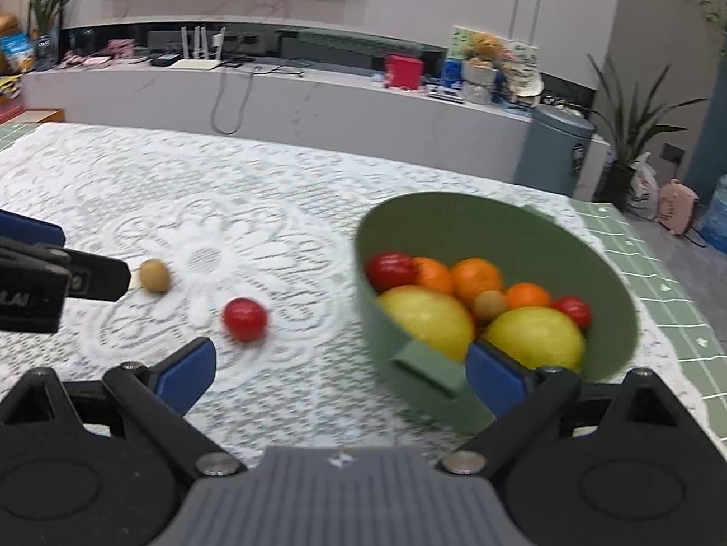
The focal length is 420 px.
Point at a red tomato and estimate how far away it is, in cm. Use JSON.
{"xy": [244, 317], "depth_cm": 26.5}
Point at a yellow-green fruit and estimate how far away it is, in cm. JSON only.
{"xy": [536, 335], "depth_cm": 23.2}
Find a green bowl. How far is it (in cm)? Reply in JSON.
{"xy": [446, 226], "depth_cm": 32.5}
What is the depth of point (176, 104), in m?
1.581
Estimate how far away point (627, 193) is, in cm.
159.0
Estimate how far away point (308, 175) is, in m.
0.514
